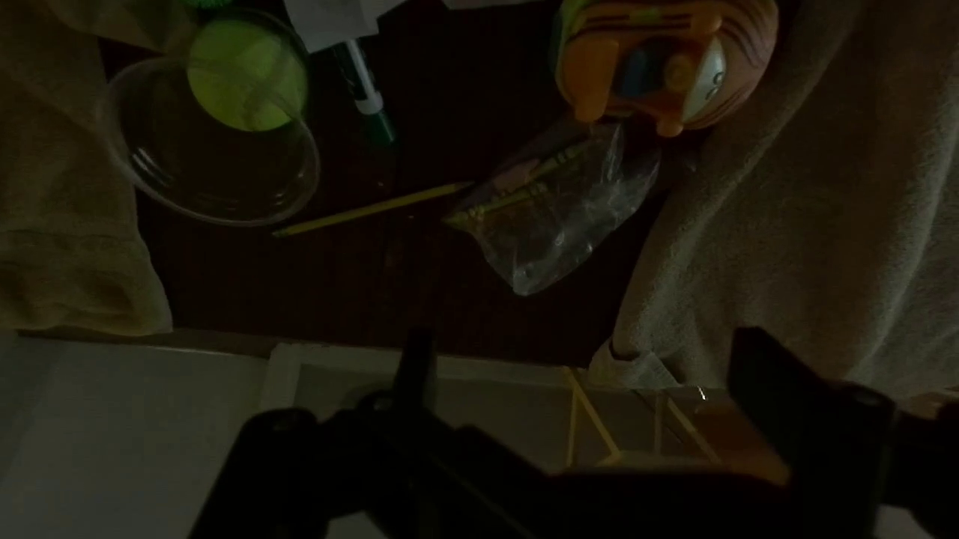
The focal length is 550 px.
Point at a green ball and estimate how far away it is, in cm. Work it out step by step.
Location: (251, 69)
Edge pixels: (227, 125), (266, 28)
Apparent size = sqrt((266 - 227)**2 + (125 - 28)**2) = 105 px
Actual size ~ 5.5 cm
Distance = focal length * actual size / apparent size = 550 * 5.5 / 105 = 28.8 cm
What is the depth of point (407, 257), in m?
0.475
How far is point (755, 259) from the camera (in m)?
0.486
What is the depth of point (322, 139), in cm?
37.9
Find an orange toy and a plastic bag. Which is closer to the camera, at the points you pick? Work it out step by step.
Orange toy: at (664, 58), depth ~ 28.8 cm
Plastic bag: at (541, 214), depth ~ 40.6 cm
Depths: 28.8 < 40.6
Answer: orange toy
